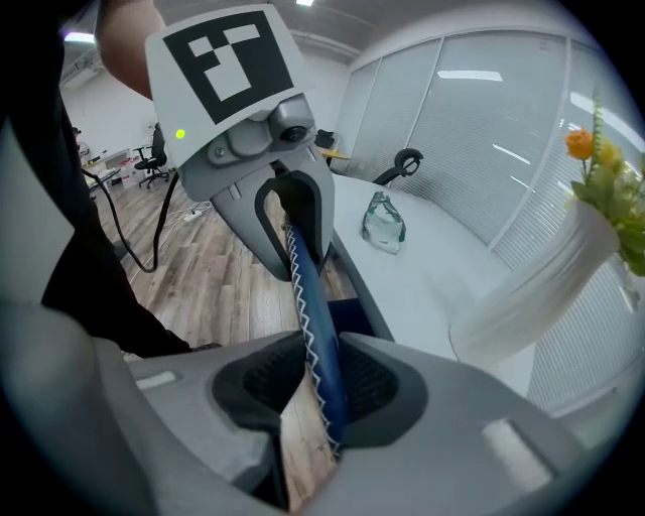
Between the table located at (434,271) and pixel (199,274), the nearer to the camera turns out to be the table located at (434,271).
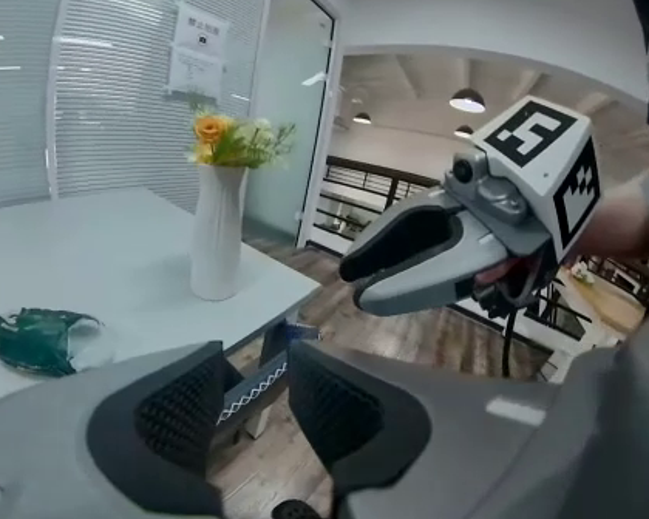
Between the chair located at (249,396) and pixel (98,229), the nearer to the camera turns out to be the chair located at (249,396).
